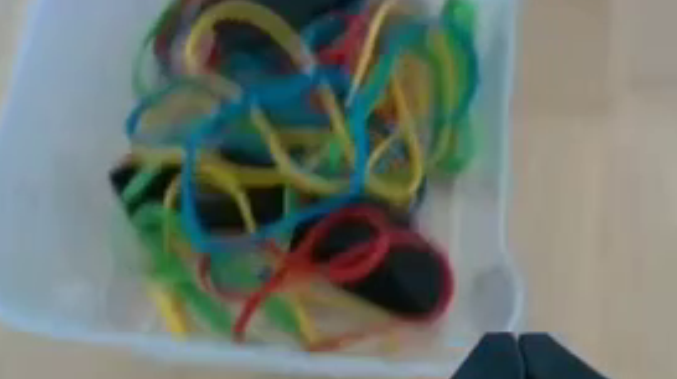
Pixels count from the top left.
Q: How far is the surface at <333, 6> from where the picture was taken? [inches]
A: It's 11.1 inches away.
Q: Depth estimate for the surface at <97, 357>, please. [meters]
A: Maybe 0.271 meters.
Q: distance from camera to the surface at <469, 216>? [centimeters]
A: Maybe 29.2 centimeters.
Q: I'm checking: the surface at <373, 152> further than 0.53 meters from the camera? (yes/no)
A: no
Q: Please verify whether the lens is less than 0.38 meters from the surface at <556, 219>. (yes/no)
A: yes
